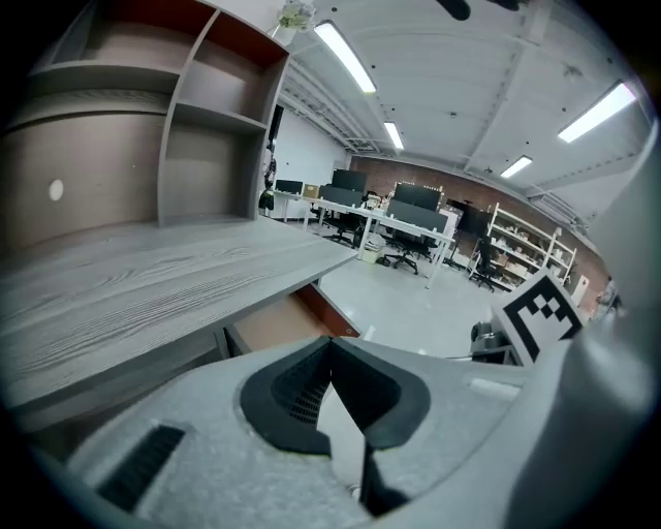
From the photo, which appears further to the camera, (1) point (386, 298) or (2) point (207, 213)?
(1) point (386, 298)

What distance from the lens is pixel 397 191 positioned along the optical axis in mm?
2039

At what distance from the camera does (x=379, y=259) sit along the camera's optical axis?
261.7 centimetres

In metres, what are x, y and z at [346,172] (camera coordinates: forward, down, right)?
(2.363, -1.459, 0.249)

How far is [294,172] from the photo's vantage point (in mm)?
3609

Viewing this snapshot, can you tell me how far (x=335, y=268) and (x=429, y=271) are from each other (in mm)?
3211

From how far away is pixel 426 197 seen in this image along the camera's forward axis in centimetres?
183.0

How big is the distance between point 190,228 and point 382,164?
5511mm

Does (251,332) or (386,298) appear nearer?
(251,332)

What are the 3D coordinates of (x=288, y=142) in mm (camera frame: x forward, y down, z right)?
(3097, -2803, -1013)

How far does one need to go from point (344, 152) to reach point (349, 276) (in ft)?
15.41

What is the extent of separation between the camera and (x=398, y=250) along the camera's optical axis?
3.45m

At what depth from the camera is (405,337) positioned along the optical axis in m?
1.11

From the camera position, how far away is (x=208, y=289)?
131 millimetres

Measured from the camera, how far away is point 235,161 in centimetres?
40.9

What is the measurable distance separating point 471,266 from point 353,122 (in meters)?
4.83

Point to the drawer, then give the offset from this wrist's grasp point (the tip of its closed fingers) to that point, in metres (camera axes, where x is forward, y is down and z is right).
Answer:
(285, 320), offset (0.178, 0.067, -0.098)

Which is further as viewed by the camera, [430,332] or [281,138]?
[281,138]
